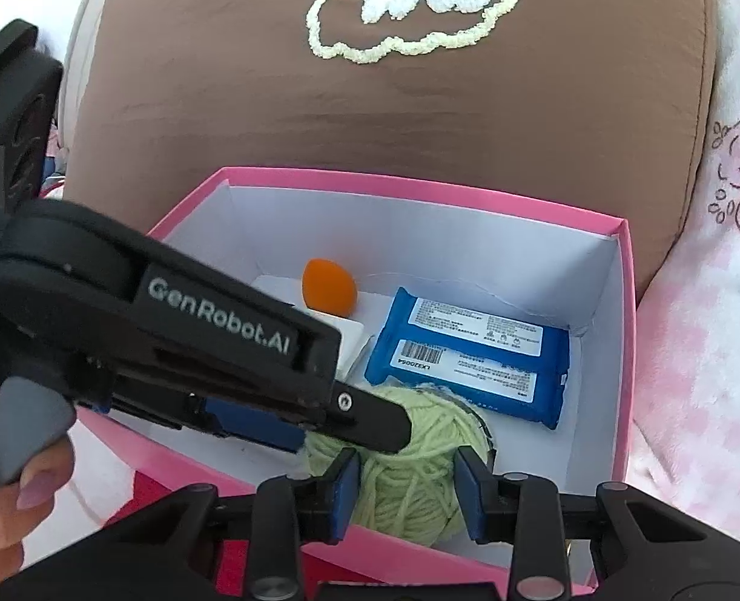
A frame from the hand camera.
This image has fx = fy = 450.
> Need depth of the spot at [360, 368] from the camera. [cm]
28.8 centimetres.
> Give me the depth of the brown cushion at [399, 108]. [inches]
10.2 inches.
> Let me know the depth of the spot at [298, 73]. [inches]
11.1 inches.
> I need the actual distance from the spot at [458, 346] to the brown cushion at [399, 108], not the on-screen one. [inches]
6.0 inches.
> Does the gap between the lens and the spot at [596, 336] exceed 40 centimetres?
No.
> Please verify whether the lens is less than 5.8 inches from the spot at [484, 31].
No.
